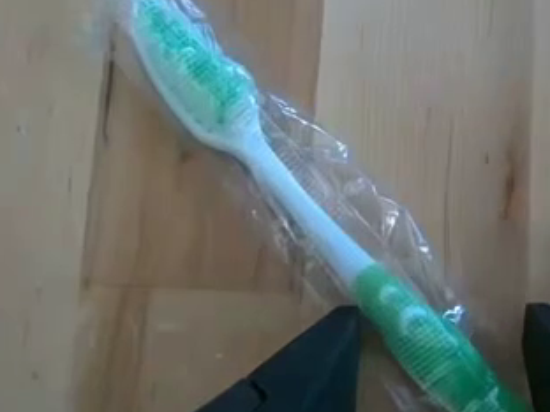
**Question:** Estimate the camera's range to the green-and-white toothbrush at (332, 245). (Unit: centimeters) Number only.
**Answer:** 10.9

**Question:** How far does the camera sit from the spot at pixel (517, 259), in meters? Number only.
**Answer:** 0.105

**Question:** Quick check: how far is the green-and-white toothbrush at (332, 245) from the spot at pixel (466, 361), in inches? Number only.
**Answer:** 1.3

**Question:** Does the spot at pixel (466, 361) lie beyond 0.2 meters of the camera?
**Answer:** no

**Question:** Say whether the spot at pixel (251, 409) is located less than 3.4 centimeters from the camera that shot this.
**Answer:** no

